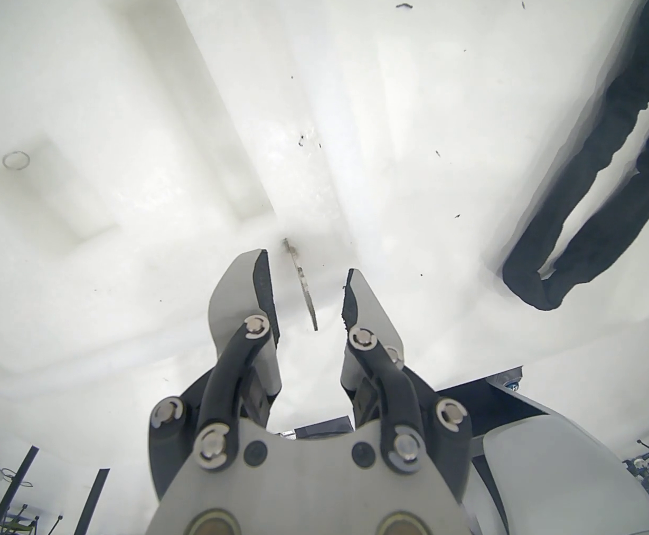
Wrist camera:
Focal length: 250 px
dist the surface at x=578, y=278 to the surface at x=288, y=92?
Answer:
~9.6 inches
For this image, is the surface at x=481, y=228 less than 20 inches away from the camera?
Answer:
yes
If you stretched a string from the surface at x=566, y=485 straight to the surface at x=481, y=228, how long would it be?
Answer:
~15.2 inches
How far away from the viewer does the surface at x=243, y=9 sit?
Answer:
~4.0 inches
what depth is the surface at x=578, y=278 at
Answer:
~7.6 inches
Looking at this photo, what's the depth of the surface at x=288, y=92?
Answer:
~4.7 inches
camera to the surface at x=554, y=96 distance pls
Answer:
~5.5 inches
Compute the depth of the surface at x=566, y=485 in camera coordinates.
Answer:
~11.5 inches
